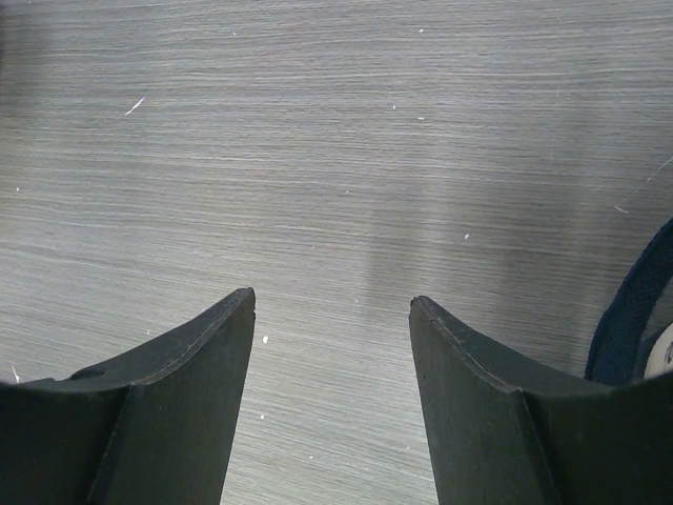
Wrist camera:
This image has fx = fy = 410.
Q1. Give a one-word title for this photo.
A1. Gripper

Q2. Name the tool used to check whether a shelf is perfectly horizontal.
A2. a spirit level

Q3. For this image, determine the depth of the spot at pixel (48, 345). (in centimeters)
A3. About 39 cm

Q4. Is the spot at pixel (99, 341) nearer to the camera than the spot at pixel (436, 65), or the other way round?
A4. The spot at pixel (436, 65)

Q5. Is the dark strap seen at (631, 305) more remote from the camera than the spot at pixel (490, 327)? True or false?
A5. False

Q6. Order the spot at pixel (396, 486) and the spot at pixel (197, 331) by distance to the camera: which is closest?
A6. The spot at pixel (197, 331)

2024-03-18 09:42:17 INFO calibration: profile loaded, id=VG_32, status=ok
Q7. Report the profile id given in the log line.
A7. VG_32

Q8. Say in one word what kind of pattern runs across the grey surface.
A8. woodgrain

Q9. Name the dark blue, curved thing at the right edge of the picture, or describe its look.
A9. a dark blue fabric strap

